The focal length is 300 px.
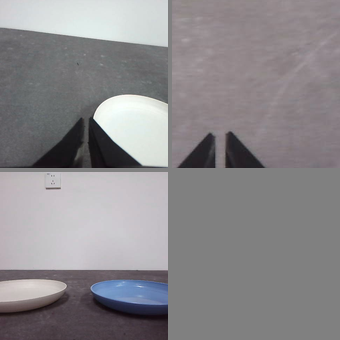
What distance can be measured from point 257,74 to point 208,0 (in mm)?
280

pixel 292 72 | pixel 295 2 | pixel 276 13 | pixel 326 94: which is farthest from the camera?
pixel 295 2

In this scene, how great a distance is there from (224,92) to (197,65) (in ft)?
0.23

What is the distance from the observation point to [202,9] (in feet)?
1.84

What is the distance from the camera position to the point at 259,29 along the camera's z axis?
0.51 meters

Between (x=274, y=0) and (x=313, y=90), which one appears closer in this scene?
(x=313, y=90)

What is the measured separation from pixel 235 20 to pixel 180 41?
12.1 cm

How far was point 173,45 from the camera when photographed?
0.43m

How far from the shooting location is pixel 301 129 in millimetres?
315

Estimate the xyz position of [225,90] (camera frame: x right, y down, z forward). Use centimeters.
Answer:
(-3.6, 0.8, 35.7)

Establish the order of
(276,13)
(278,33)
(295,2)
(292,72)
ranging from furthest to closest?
(295,2)
(276,13)
(278,33)
(292,72)

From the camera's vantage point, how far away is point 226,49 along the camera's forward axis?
438 millimetres

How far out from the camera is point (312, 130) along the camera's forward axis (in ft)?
1.04

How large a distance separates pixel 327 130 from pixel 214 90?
13.1 cm

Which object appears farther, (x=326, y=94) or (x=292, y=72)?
(x=292, y=72)

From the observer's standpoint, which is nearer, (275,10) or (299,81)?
(299,81)

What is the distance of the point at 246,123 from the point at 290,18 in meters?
0.29

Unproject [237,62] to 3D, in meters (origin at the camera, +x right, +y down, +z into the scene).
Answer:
(-0.025, -0.029, 0.412)

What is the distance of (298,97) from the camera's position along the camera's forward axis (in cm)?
35.8

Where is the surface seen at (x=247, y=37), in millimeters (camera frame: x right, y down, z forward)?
(-14, -73, 478)

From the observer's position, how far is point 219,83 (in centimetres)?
36.8

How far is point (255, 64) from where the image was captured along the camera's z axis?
0.41m

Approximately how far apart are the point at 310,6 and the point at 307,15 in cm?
5.2
